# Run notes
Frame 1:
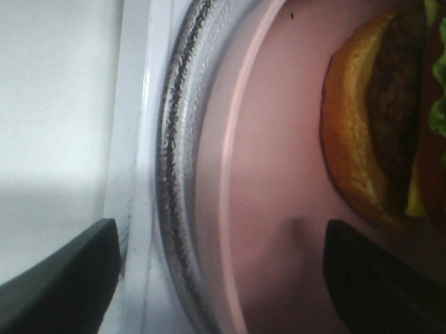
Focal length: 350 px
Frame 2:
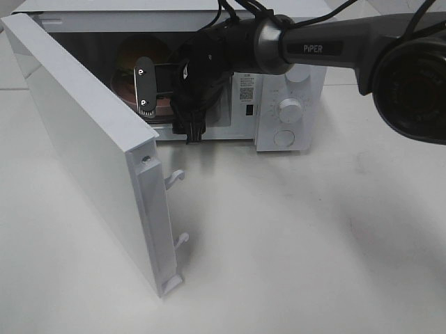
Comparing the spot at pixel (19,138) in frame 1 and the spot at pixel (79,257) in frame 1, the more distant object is the spot at pixel (19,138) in frame 1.
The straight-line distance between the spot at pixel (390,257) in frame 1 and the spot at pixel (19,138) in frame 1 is 13.5cm.
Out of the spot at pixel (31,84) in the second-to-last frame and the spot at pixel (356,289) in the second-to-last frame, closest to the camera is the spot at pixel (356,289) in the second-to-last frame.
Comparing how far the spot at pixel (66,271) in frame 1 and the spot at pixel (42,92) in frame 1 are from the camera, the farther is the spot at pixel (42,92) in frame 1.
